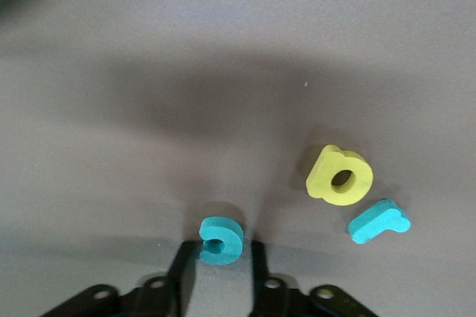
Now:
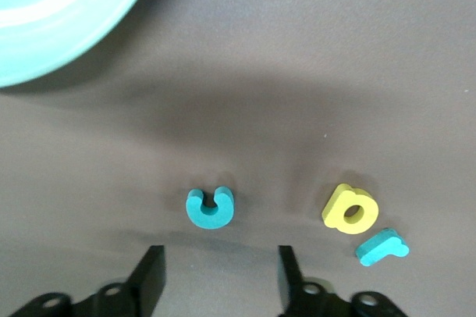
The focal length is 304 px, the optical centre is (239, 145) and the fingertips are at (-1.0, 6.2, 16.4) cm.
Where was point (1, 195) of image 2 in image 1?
out of view
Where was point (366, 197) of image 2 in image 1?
[357, 161]
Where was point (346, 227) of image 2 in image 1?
[334, 197]
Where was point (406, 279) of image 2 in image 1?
[408, 259]
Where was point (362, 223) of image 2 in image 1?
[353, 192]
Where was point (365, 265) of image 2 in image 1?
[358, 242]
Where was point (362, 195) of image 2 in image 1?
[353, 158]
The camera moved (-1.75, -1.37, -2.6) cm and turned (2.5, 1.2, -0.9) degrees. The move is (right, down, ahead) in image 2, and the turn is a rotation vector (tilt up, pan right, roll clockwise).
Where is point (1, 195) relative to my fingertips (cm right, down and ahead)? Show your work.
Same point in image 1: out of view, so can't triangulate
Depth ≈ 16.2 cm
Right of the camera = (x − centre x) × depth ÷ focal length = (1 − 239) × 16.2 ÷ 304 = -12.7 cm
Down from the camera = (y − centre y) × depth ÷ focal length = (195 − 145) × 16.2 ÷ 304 = 2.7 cm
Offset = (right, down, depth) − fingertips = (-12.7, 2.7, 16.2) − (-1.0, 6.2, 16.4) = (-11.7, -3.5, -0.2) cm
Between the fingers? no
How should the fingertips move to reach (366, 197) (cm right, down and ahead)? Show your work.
Same point in image 1: (357, 161)
Lens distortion: small
Without the rotation = (357, 161) rotated by (-2.5, -1.2, 0.9) degrees = (350, 176)
Shift in y = 176 − 197 = -21 px
Pixels from centre = 176 − 145 = 31 px
Depth = (focal length × move down − pixels from centre × move ahead) ÷ shift = (304 × (-1.37) − 31 × (-2.6)) ÷ (-21) = (-416.48 − (-80.6)) ÷ (-21) = -335.88 ÷ (-21) = 16.0 cm
Right of the camera = (x − centre x) × depth ÷ focal length = (366 − 239) × 16.0 ÷ 304 = 6.7 cm
Down from the camera = (y − centre y) × depth ÷ focal length = (197 − 145) × 16.0 ÷ 304 = 2.7 cm
Offset = (right, down, depth) − fingertips = (6.7, 2.7, 16.0) − (-1.0, 6.2, 16.4) = (7.7, -3.5, -0.4) cm
Between the fingers? no
